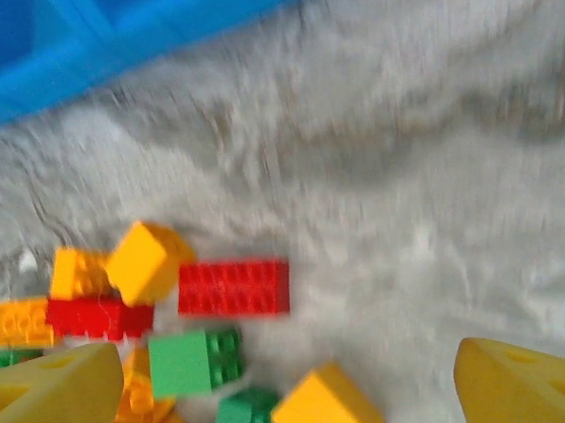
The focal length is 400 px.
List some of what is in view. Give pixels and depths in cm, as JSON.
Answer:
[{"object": "green brick", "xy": [193, 362], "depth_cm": 20.7}, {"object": "orange brick", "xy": [327, 410], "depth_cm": 17.8}, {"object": "red brick", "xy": [234, 286], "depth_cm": 21.9}]

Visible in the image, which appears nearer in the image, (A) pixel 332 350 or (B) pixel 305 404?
(B) pixel 305 404

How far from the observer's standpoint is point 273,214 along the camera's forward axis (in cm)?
24.0

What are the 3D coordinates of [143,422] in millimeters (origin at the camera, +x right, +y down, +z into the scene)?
(-80, 122, 228)

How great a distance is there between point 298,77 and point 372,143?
0.221ft

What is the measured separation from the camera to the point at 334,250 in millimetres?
221

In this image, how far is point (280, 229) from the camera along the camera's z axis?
236 mm

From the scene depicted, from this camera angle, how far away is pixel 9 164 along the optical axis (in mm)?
351

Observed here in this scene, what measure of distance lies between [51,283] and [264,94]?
217 millimetres

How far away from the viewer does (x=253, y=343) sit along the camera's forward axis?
230mm

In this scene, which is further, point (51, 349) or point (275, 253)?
point (51, 349)

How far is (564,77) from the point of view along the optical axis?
0.19 meters

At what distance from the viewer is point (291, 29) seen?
25.8 cm

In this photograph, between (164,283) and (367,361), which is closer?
(367,361)

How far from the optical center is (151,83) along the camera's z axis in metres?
0.30

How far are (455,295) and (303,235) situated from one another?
8.6cm

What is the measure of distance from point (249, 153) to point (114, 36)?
112mm

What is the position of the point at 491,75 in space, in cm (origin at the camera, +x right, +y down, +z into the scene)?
(10.9, -7.1, 20.4)
